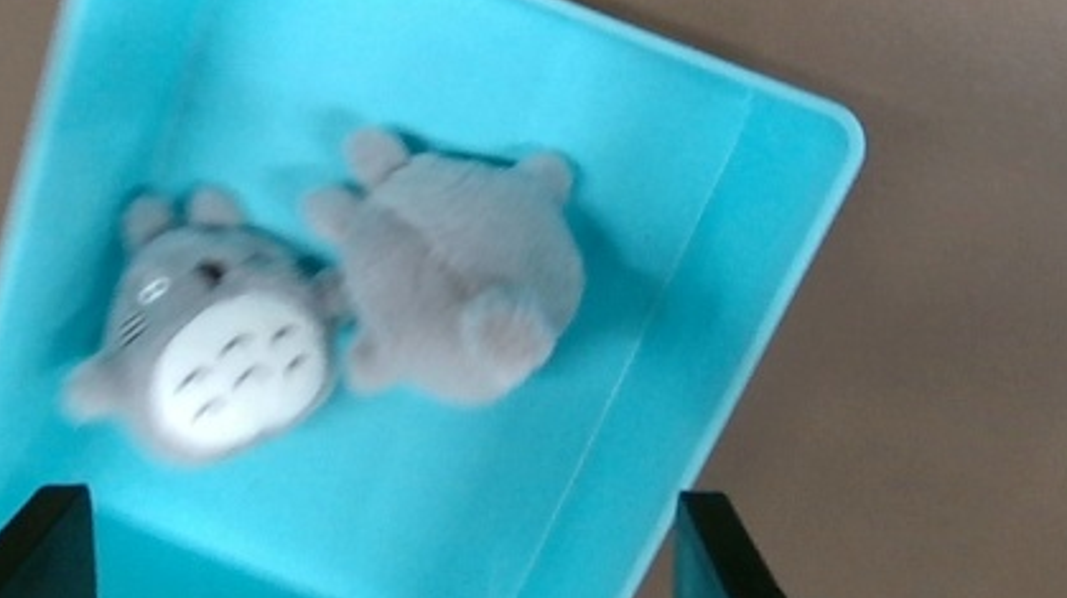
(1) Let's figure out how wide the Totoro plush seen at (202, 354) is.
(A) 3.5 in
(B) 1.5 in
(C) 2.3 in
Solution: A
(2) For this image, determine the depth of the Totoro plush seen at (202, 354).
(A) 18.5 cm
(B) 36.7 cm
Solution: B
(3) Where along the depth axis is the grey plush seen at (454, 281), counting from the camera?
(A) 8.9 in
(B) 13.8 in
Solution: B
